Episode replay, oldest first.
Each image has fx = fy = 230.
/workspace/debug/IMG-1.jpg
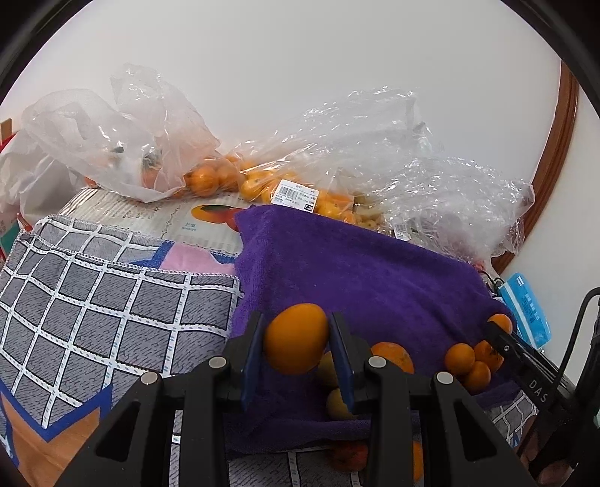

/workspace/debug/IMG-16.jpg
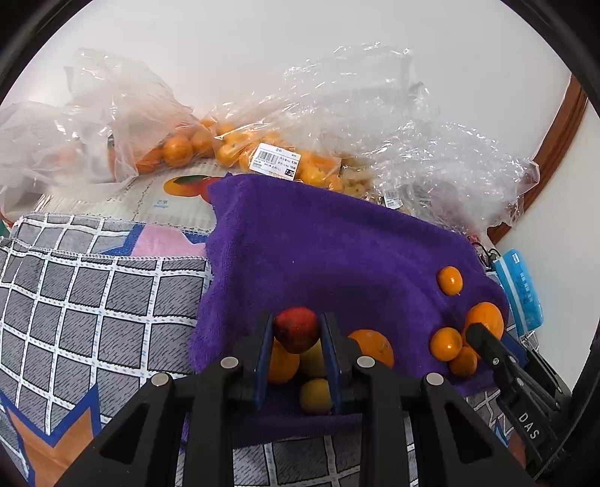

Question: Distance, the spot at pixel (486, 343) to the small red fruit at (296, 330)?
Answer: Around 14.0 centimetres

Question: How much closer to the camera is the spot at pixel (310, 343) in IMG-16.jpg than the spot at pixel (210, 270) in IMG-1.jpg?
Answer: 8.1 centimetres

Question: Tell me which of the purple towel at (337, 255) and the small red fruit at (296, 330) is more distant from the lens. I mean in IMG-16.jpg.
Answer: The purple towel

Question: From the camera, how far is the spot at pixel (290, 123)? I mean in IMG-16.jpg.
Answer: Around 24.1 centimetres

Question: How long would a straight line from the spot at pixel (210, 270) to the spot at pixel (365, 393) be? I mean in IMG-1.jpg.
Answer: Around 16.5 centimetres

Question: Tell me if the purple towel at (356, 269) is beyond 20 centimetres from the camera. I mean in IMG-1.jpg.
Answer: Yep

